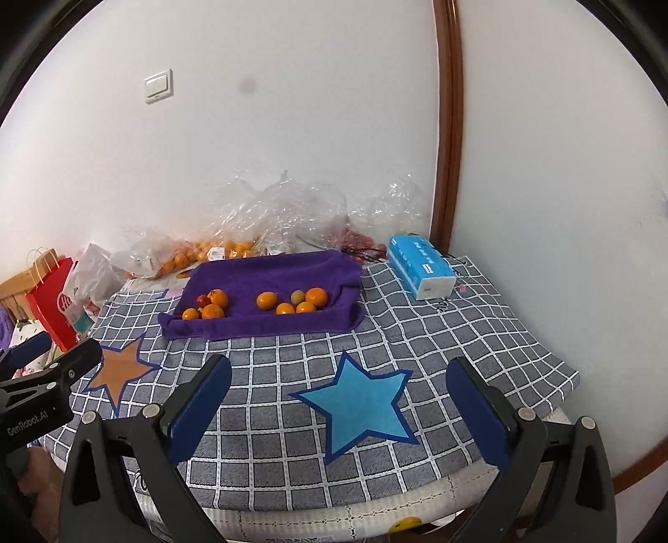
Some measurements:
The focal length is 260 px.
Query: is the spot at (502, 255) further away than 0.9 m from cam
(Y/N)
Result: N
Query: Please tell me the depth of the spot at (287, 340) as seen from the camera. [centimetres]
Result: 41.9 cm
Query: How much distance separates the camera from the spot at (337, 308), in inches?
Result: 16.8 in
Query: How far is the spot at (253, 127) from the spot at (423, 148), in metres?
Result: 0.480 m
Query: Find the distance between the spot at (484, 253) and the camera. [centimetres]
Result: 60.3 cm
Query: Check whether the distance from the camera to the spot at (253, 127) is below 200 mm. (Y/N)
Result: N
